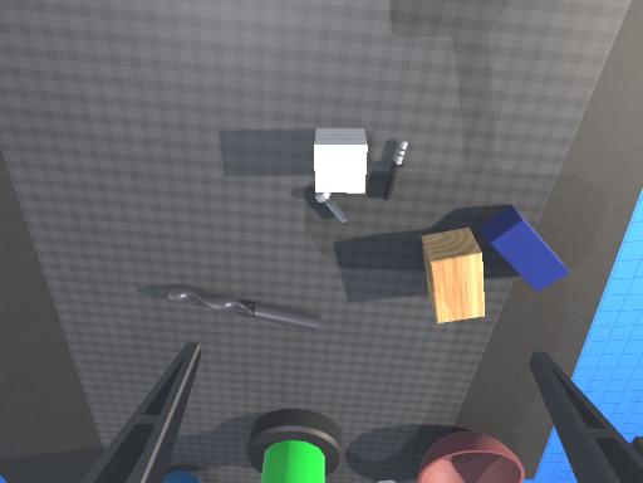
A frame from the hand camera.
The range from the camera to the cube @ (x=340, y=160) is 22.3 cm.
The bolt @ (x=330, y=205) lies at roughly 26.0 cm from the camera.
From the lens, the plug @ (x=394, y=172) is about 24.8 cm away.
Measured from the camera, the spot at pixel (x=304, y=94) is 23.1 cm away.
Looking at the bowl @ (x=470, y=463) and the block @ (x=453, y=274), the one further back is the bowl.
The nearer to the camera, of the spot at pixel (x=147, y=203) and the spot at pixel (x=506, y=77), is the spot at pixel (x=506, y=77).
